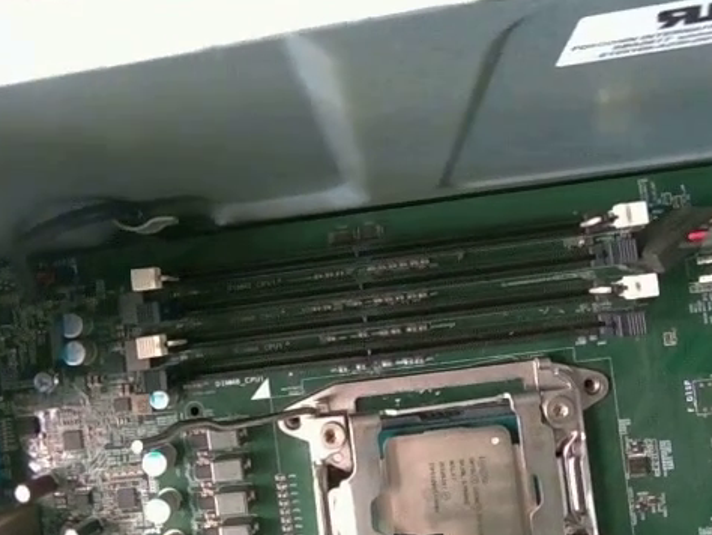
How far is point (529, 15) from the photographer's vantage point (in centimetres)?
7.1

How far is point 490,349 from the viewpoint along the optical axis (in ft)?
0.600

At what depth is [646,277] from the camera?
164 mm

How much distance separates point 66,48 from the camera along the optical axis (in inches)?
1.71

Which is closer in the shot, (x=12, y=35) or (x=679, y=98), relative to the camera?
(x=12, y=35)

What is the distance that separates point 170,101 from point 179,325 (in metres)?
0.111

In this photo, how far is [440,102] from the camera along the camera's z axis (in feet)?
0.328

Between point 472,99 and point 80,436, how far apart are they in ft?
0.544

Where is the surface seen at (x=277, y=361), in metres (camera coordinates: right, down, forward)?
(-0.025, 0.030, 0.188)

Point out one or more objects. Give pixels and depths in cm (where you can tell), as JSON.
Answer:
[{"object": "grey case wall", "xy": [319, 117], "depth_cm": 10.4}, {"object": "thin wire lever", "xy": [221, 421]}, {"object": "cpu cover", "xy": [573, 447], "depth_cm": 17.5}]

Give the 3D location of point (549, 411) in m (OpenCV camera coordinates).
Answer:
(0.057, 0.042, 0.175)

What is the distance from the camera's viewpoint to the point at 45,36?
4.3cm

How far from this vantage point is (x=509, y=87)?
0.097 metres

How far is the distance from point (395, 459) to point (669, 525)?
0.282 feet

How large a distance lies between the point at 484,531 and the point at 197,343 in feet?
0.343

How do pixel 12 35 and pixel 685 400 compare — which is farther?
pixel 685 400

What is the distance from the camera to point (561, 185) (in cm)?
18.6

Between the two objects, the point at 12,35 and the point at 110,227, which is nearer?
the point at 12,35
